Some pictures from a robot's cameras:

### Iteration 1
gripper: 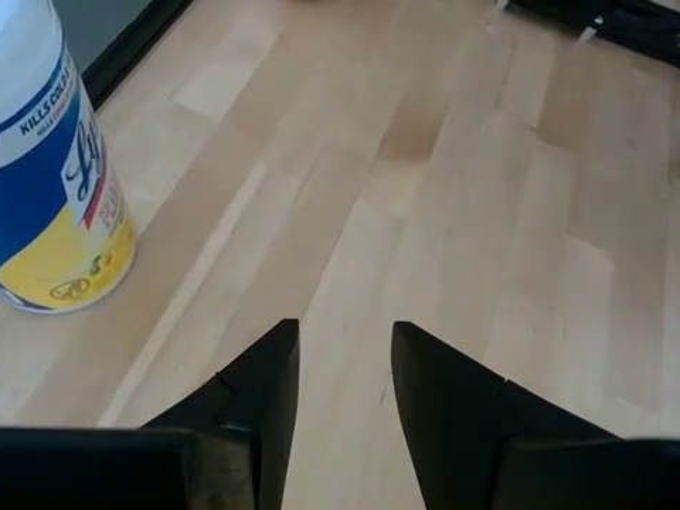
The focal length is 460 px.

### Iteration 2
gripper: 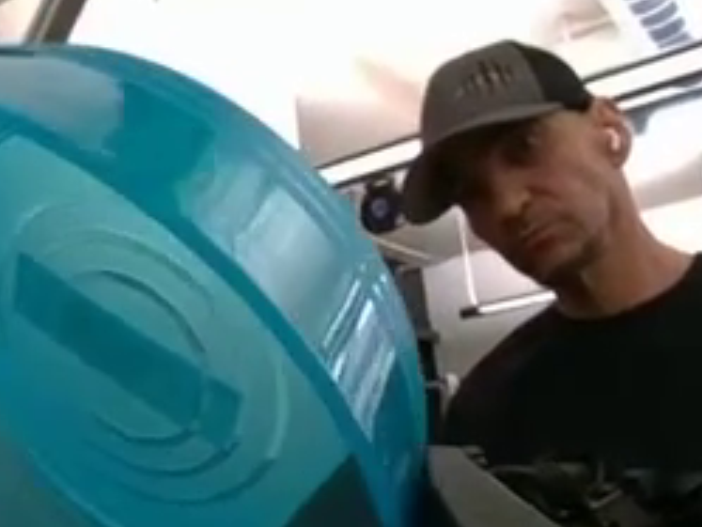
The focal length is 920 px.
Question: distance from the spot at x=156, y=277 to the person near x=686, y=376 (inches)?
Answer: 30.4

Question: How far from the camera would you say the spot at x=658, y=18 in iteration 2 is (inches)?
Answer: 139.7

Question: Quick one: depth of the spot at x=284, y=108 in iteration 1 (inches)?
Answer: 17.1

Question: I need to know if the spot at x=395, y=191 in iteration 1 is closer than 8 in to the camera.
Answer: no

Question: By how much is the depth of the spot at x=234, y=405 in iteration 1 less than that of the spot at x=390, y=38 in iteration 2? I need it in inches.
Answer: 150.3

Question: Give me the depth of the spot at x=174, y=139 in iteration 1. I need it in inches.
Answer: 15.4

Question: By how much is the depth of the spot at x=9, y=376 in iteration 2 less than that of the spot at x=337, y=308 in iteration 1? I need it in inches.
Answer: 8.3

